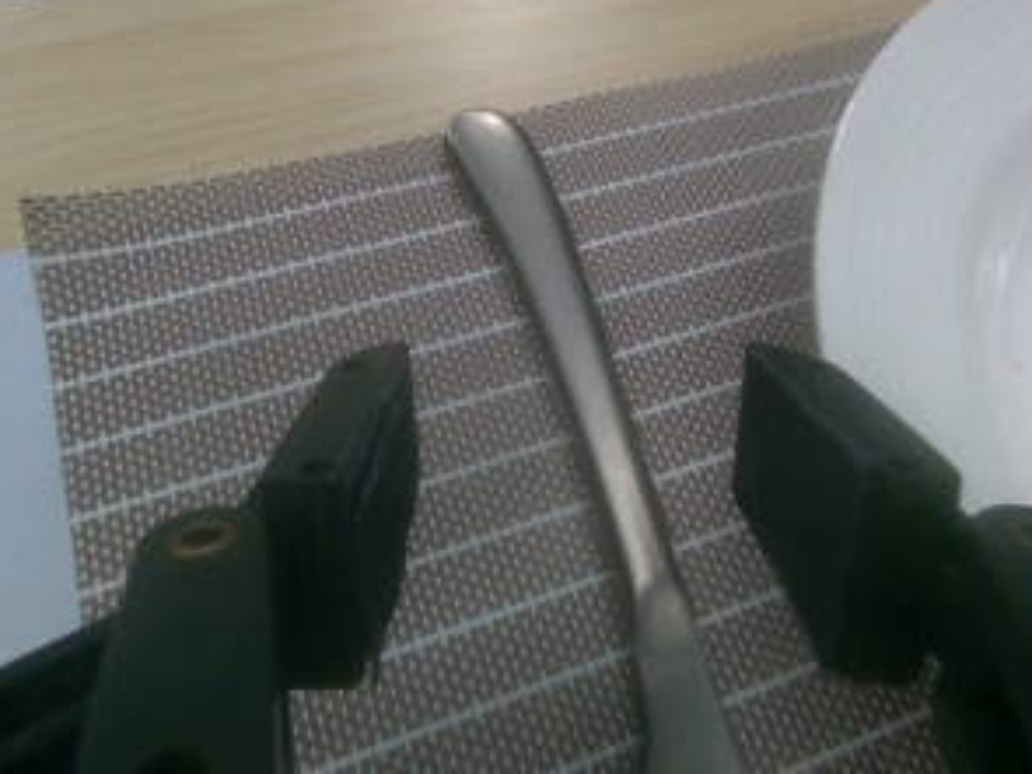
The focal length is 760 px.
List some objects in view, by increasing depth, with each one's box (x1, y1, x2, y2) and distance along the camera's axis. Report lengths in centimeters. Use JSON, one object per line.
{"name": "silver metal knife", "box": [444, 112, 745, 774], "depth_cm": 12.0}
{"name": "brown woven placemat", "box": [24, 35, 941, 770], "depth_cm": 14.4}

